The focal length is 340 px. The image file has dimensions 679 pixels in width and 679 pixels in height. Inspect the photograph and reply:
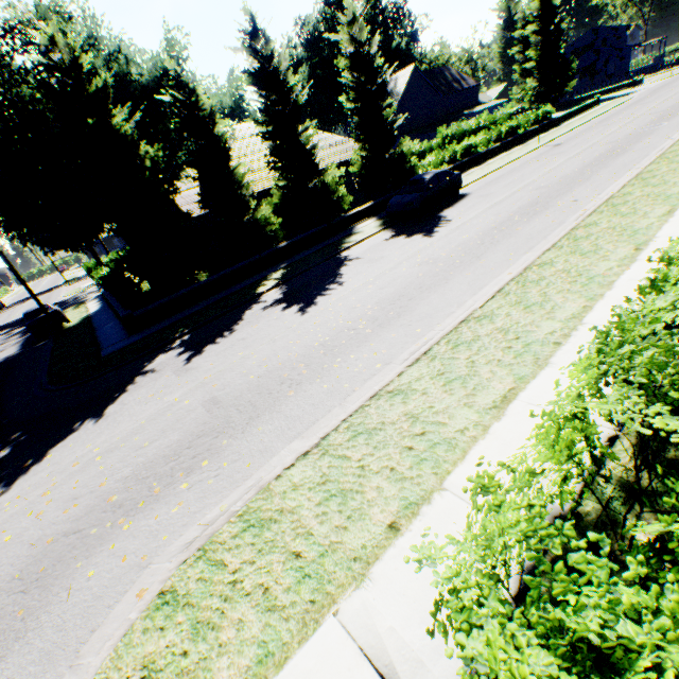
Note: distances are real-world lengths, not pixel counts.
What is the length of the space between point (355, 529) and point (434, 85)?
60.1m

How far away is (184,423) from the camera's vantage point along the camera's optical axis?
7.13 meters

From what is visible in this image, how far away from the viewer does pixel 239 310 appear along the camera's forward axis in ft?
42.5

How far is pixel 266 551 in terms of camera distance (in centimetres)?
397

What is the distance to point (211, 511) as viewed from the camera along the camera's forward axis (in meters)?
4.87

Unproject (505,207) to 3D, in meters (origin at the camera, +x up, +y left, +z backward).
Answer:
(5.38, -6.76, -13.83)

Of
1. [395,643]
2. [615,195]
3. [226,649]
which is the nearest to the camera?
[395,643]

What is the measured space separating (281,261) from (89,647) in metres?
15.8

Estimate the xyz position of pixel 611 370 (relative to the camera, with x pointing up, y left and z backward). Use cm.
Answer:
(-25, -218, -272)

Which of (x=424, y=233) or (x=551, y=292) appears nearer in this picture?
(x=551, y=292)

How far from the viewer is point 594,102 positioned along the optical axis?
3644 cm

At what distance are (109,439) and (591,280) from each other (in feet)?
35.2

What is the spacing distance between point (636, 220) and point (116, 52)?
71.6 ft

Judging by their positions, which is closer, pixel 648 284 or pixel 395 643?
pixel 395 643

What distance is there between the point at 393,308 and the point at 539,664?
7.77 m

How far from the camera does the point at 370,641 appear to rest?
116 inches

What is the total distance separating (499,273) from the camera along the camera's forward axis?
8758 millimetres

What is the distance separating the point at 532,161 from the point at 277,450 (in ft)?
77.4

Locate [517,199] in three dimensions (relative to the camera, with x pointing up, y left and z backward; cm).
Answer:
(586, -746, -1426)

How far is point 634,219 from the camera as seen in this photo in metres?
8.77

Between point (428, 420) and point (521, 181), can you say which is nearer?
point (428, 420)

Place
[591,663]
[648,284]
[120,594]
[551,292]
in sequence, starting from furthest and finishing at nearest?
[551,292]
[120,594]
[648,284]
[591,663]

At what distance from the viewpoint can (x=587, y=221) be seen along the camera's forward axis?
380 inches
